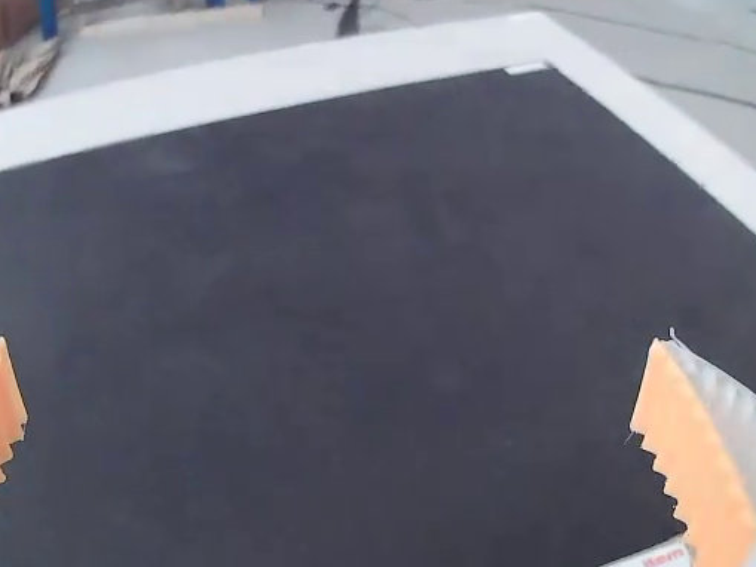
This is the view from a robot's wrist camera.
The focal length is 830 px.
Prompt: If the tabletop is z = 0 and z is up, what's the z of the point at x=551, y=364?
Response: Its height is 0.000 meters.

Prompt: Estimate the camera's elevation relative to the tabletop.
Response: It's 0.456 meters up.

